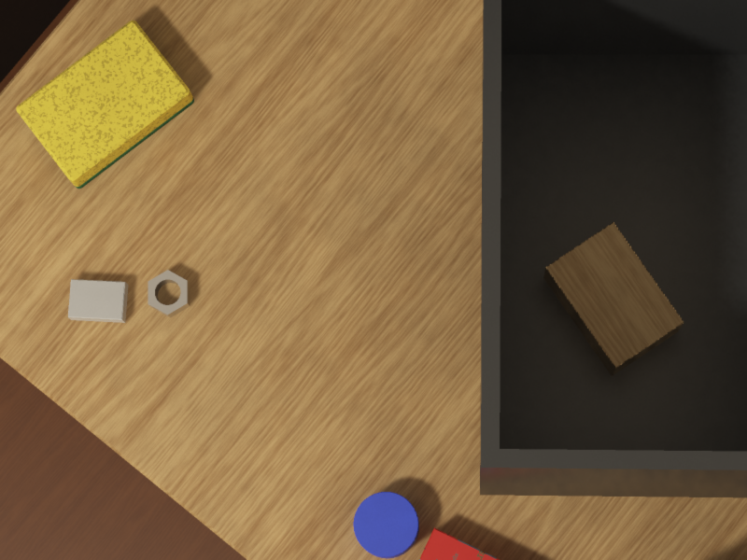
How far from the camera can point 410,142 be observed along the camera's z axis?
1.444m

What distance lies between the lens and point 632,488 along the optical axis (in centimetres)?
132.8

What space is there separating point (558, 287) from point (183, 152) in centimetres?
26.7

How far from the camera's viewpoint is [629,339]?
1370mm

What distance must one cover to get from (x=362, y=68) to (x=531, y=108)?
0.115 m

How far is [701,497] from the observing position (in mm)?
1393

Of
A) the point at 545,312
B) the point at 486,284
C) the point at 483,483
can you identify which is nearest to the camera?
the point at 486,284

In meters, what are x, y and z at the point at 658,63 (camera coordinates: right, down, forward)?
(0.187, -0.143, 1.442)

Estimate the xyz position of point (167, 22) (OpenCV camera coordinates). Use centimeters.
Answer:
(-13.7, -17.2, 146.5)

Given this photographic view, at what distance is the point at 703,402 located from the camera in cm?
140.4

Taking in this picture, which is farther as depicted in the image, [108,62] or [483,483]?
[108,62]

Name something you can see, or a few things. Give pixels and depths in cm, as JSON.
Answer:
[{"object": "block", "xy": [613, 299], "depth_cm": 137.5}, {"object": "sponge", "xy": [105, 104], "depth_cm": 142.8}]

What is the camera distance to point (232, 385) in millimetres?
1422

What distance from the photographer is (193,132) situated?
1.451 meters

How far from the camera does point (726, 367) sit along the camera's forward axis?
1.407 meters

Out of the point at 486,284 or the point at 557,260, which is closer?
the point at 486,284

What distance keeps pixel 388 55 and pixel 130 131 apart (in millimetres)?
178

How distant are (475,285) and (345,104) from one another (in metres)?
0.148
